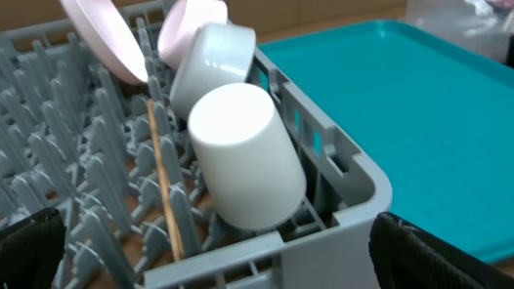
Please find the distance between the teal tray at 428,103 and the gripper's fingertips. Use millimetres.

381 millimetres

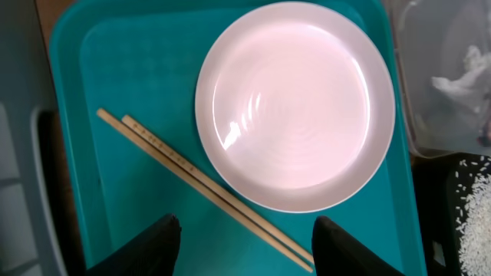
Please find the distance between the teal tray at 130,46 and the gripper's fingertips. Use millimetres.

192 millimetres

